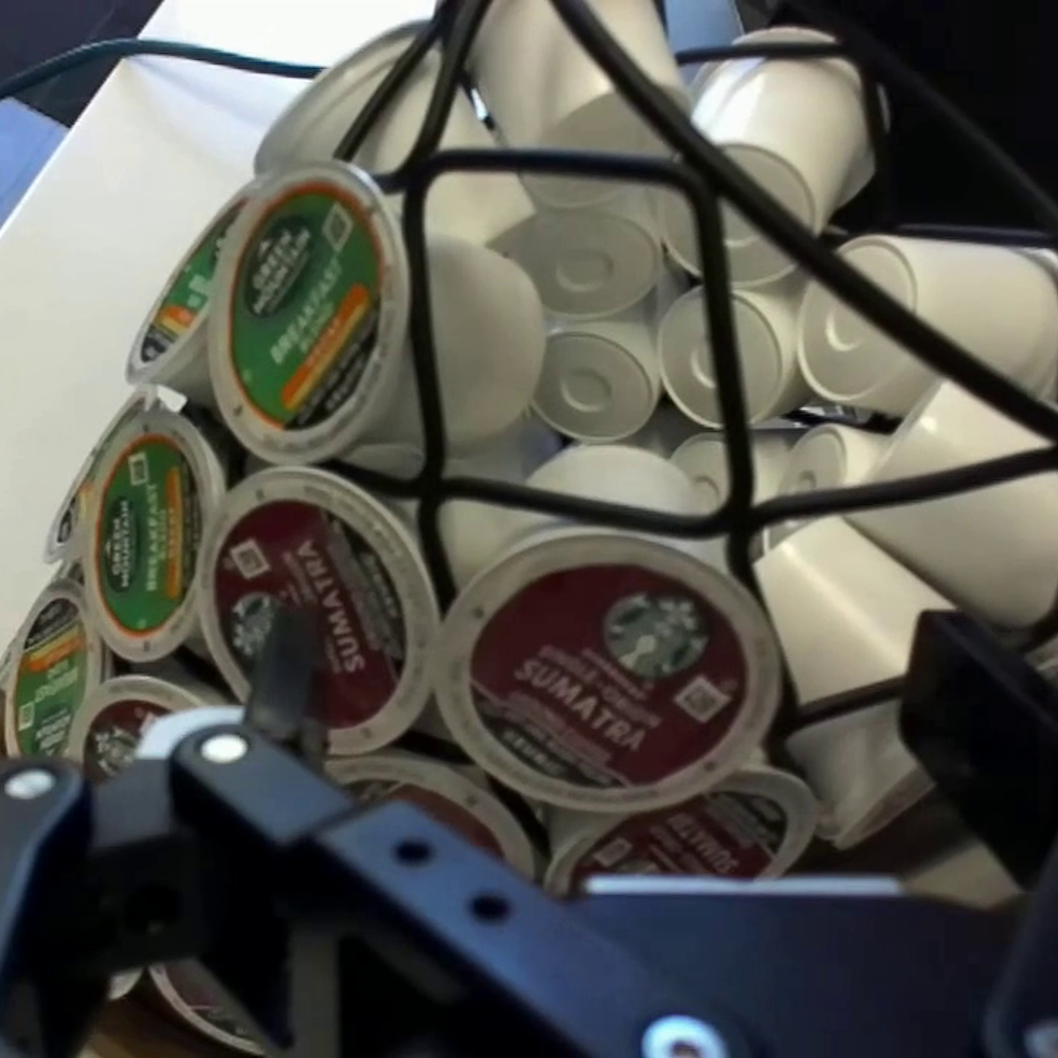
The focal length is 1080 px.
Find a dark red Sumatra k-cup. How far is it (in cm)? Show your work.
Position in the image: (610, 669)
Edges: (458, 607), (759, 746)
Size in the image = √((759 − 458)² + (746 − 607)²) = 332 px
True size ≈ 4.9 cm
Distance = focal length × true size ÷ size in the image = 1080 × 4.9 ÷ 332 = 15.9 cm
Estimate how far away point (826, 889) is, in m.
0.10
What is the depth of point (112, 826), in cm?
11.0
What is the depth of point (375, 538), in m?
0.17
